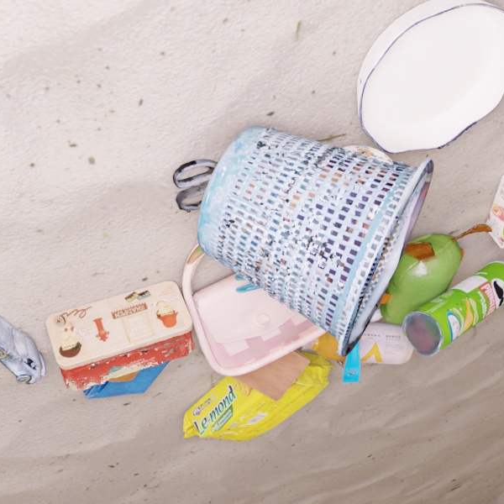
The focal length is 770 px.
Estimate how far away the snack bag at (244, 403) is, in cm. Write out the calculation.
Endpoints: (182, 427), (329, 379)
Real size ≈ 26.4 cm
Size in pixels = √((329 - 182)² + (427 - 379)²) = 155 px
Depth = focal length × real size / size in pixels = 770 × 26.4 / 155 = 131.1 cm
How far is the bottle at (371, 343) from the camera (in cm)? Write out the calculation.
Endpoints: (311, 346), (413, 349)
Real size ≈ 16.9 cm
Size in pixels = √((413 - 311)² + (349 - 346)²) = 102 px
Depth = focal length × real size / size in pixels = 770 × 16.9 / 102 = 127.6 cm
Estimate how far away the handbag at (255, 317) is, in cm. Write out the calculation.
Endpoints: (188, 256), (315, 340)
Real size ≈ 20.6 cm
Size in pixels = √((315 - 188)² + (340 - 256)²) = 152 px
Depth = focal length × real size / size in pixels = 770 × 20.6 / 152 = 104.4 cm
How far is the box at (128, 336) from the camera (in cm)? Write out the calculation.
Endpoints: (54, 356), (190, 314)
Real size ≈ 18.1 cm
Size in pixels = √((190 - 54)² + (356 - 314)²) = 142 px
Depth = focal length × real size / size in pixels = 770 × 18.1 / 142 = 98.1 cm
